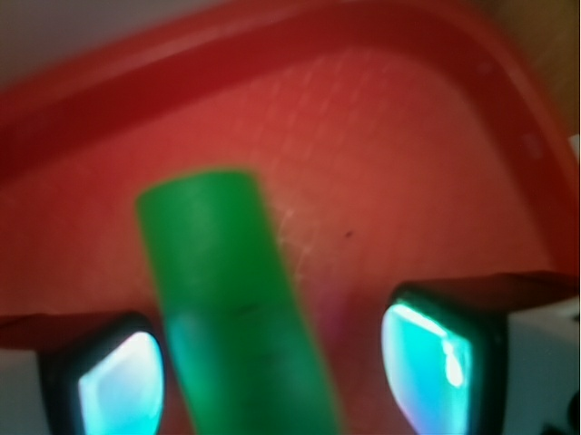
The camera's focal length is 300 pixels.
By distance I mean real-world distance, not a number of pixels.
dist the spot at pixel 436,217 to the spot at pixel 311,113: 2.1 in
distance camera to the spot at pixel 436,217: 3.8 in
the spot at pixel 311,113 range from camera: 3.7 in
